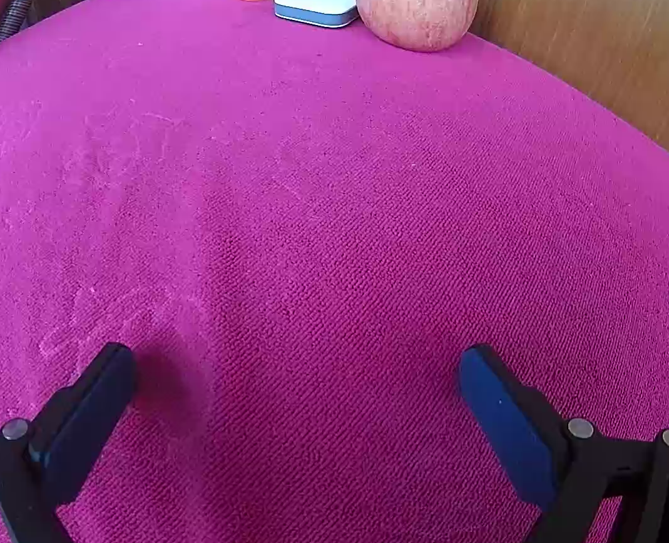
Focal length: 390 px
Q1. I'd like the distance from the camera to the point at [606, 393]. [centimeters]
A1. 11.4 centimeters from the camera.

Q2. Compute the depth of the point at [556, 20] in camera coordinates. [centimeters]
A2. Roughly 20.4 centimeters.

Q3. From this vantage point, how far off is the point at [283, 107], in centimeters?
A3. About 17.7 centimeters from the camera.

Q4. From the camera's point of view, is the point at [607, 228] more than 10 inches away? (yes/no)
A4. no

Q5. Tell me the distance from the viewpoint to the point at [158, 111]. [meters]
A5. About 0.171 meters from the camera.

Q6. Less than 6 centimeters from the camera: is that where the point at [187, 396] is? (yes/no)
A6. no

